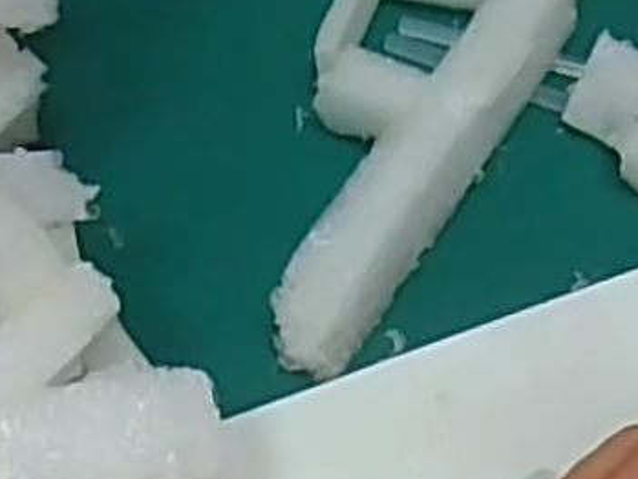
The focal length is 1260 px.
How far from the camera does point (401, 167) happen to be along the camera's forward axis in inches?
16.74

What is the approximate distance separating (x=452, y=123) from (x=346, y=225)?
57 mm

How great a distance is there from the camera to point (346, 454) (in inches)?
15.84

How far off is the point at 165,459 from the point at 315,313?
94 millimetres

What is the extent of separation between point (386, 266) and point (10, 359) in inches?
5.60

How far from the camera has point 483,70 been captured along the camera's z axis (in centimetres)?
45.0

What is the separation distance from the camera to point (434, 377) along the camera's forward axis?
1.396 ft

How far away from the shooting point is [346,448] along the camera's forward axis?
404 mm

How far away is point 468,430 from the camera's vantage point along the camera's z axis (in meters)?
0.412

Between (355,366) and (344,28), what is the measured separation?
5.23 inches

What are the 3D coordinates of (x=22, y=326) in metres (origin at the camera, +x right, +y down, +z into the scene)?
(-0.077, 0.022, 0.332)

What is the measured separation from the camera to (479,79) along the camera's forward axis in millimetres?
448

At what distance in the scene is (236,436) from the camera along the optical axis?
0.406 metres

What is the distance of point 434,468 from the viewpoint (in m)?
0.400

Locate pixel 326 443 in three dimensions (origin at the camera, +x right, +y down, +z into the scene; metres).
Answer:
(0.002, 0.065, 0.405)

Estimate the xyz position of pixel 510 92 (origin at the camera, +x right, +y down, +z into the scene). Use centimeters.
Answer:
(7.0, -5.4, 45.7)
